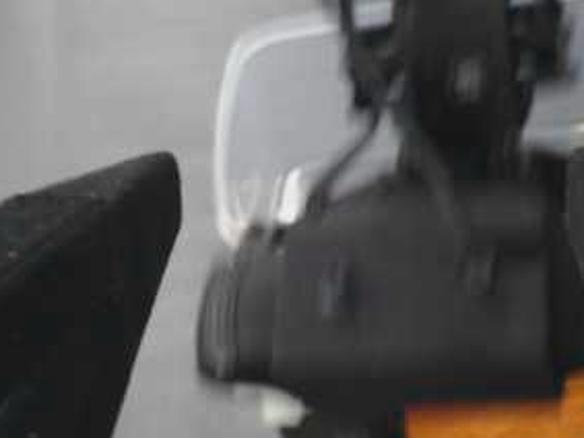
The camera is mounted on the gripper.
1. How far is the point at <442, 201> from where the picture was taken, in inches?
around 11.7 in
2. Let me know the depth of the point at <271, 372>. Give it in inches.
around 11.8 in
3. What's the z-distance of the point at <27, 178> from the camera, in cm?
around 56.8 cm
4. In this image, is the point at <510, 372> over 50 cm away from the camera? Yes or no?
no
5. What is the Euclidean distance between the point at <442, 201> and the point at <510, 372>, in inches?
around 1.6 in
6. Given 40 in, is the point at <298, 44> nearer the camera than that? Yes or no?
yes
